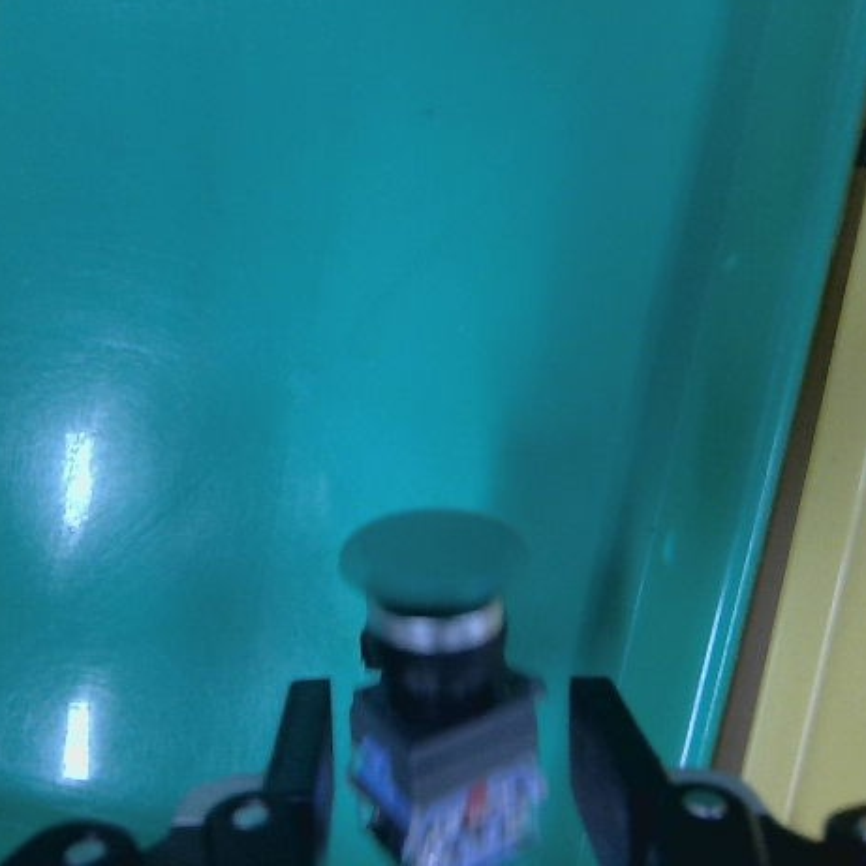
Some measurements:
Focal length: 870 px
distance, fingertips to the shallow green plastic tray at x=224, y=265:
14 centimeters
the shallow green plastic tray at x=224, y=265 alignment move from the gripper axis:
left: 6 centimeters, then up: 9 centimeters
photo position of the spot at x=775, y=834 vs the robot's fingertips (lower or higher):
lower
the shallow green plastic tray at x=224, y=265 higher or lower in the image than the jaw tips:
higher
